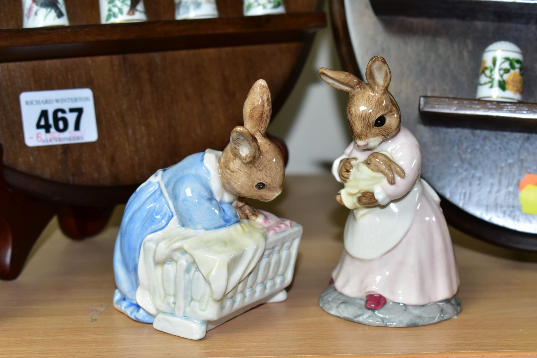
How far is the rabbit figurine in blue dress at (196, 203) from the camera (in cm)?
51.2
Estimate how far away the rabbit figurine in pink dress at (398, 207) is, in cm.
52.2
